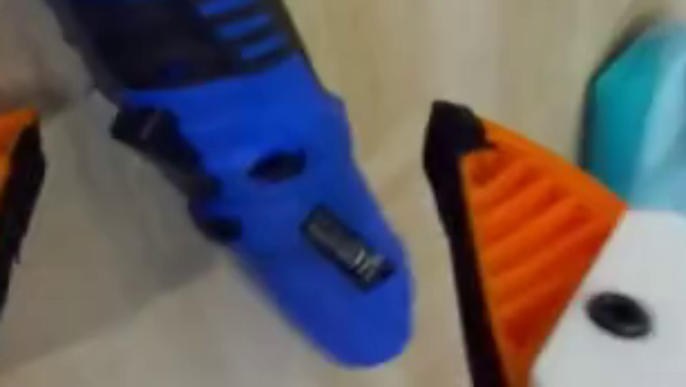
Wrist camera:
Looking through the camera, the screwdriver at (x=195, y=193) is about 20.4cm away.
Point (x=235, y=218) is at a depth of 20.8cm.
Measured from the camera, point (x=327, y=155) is 21.5cm away.
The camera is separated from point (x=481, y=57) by 32.5cm.
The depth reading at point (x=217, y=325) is 27.7cm.
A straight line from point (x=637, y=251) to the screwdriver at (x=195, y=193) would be 10.0cm long.
